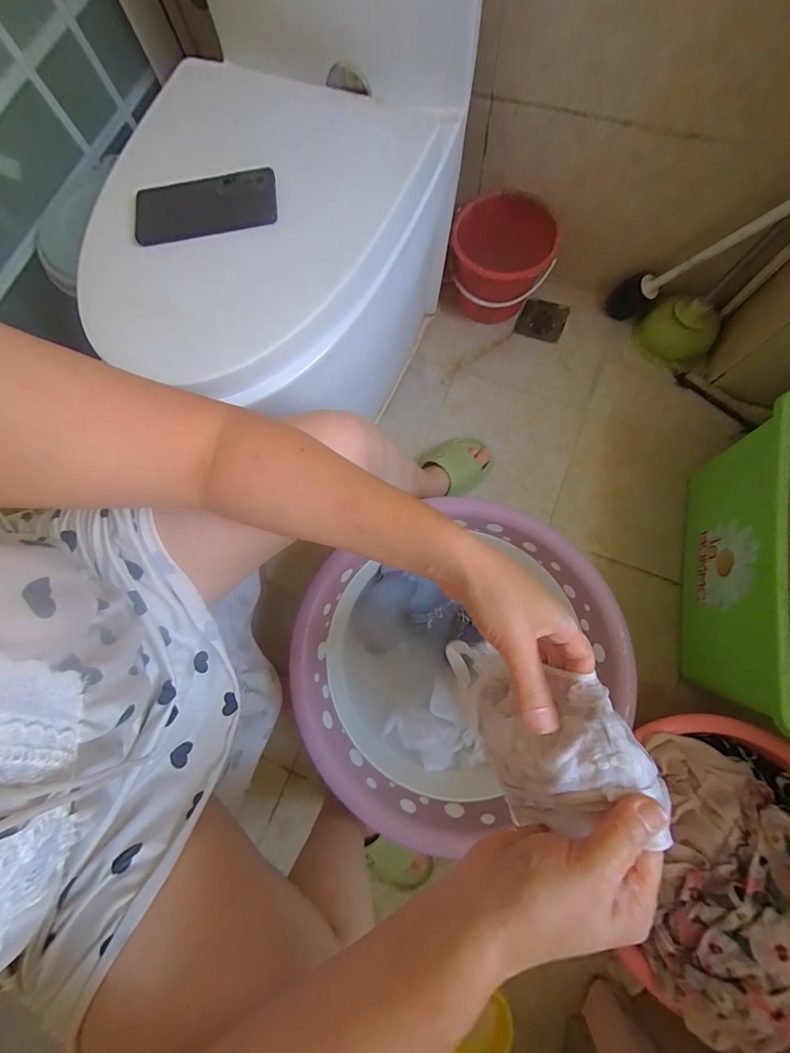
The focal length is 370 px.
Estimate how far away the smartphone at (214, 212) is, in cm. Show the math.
Opposite edges: (134, 220), (276, 195)
True size parallel to the image plane ≈ 16.3 cm
Apparent size = √((276 − 134)² + (220 − 195)²) = 144 px
Distance = focal length × true size ÷ apparent size = 370 × 16.3 ÷ 144 = 41.9 cm
